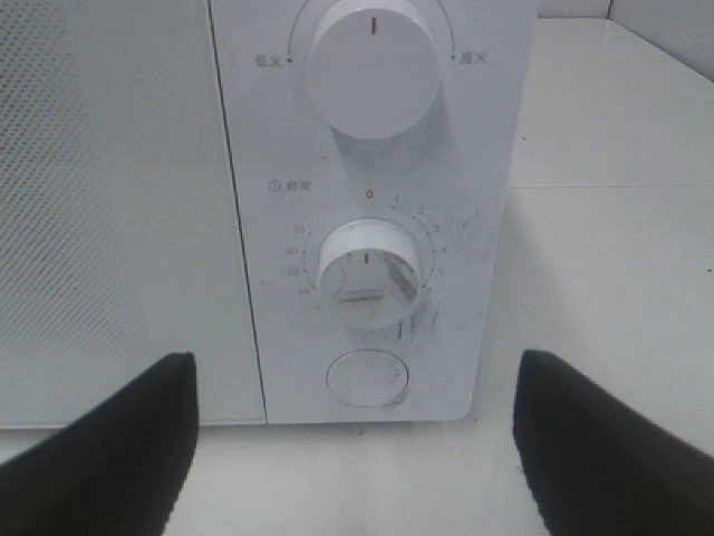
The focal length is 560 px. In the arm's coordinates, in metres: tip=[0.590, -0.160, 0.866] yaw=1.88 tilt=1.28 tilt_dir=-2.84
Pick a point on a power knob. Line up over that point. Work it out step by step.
Power knob: pixel (374, 67)
Spot straight below the gripper: below the picture
Error right in the picture ≈ 0.003 m
Error up in the picture ≈ 0.072 m
Picture right, in the arm's axes = (cos(yaw), sin(yaw)) = (cos(1.88), sin(1.88)) = (-0.304, 0.953)
Picture up, in the arm's axes = (-sin(yaw), cos(yaw)) = (-0.953, -0.304)
Move = error right × picture right + error up × picture up = 0.003 × (-0.304, 0.953) + 0.072 × (-0.953, -0.304) = (-0.070, -0.019) m
Target = tip + move = (0.590, -0.160) + (-0.070, -0.019) = (0.520, -0.179) m
Length of the move = √((-0.070)² + (-0.019)²) = 0.073 m
Lined up before the move (within 0.02 m)? 0.073 ≥ 0.02, so no
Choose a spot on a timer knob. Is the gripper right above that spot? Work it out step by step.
Timer knob: pixel (368, 265)
Spot straight below the gripper: below the picture
Error right in the picture ≈ 0.006 m
Error up in the picture ≈ 0.068 m
Picture right, in the arm's axes = (cos(yaw), sin(yaw)) = (cos(1.88), sin(1.88)) = (-0.304, 0.953)
Picture up, in the arm's axes = (-sin(yaw), cos(yaw)) = (-0.953, -0.304)
Move = error right × picture right + error up × picture up = 0.006 × (-0.304, 0.953) + 0.068 × (-0.953, -0.304) = (-0.067, -0.015) m
Target = tip + move = (0.590, -0.160) + (-0.067, -0.015) = (0.523, -0.175) m
Length of the move = √((-0.067)² + (-0.015)²) = 0.069 m
Lined up (within 0.02 m)? 0.069 ≥ 0.02, so no
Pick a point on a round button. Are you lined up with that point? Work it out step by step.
Round button: pixel (365, 379)
Spot straight below the gripper: below the picture
Error right in the picture ≈ 0.010 m
Error up in the picture ≈ 0.081 m
Picture right, in the arm's axes = (cos(yaw), sin(yaw)) = (cos(1.88), sin(1.88)) = (-0.304, 0.953)
Picture up, in the arm's axes = (-sin(yaw), cos(yaw)) = (-0.953, -0.304)
Move = error right × picture right + error up × picture up = 0.010 × (-0.304, 0.953) + 0.081 × (-0.953, -0.304) = (-0.080, -0.015) m
Target = tip + move = (0.590, -0.160) + (-0.080, -0.015) = (0.510, -0.175) m
Length of the move = √((-0.080)² + (-0.015)²) = 0.081 m
Lined up (within 0.02 m)? 0.081 ≥ 0.02, so no
